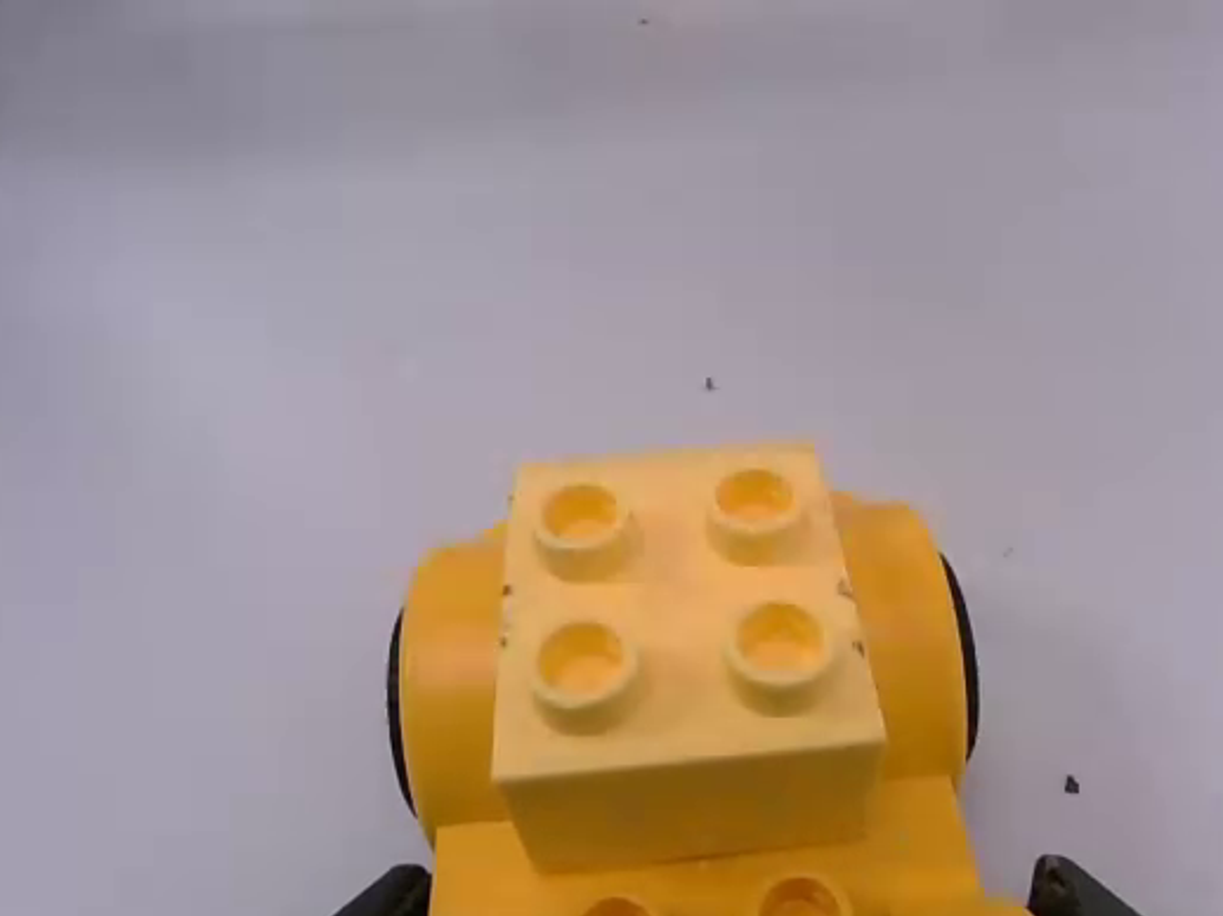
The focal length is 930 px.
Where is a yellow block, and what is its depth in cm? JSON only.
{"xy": [685, 697], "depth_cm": 7.6}
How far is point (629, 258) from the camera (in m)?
0.194
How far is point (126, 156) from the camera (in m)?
0.241
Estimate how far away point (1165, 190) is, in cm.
20.0
